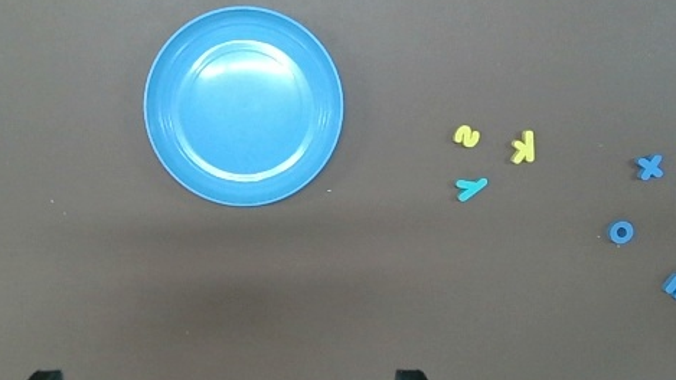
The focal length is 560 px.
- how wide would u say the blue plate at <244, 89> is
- Approx. 196 mm.
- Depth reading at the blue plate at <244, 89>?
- Approx. 564 mm.
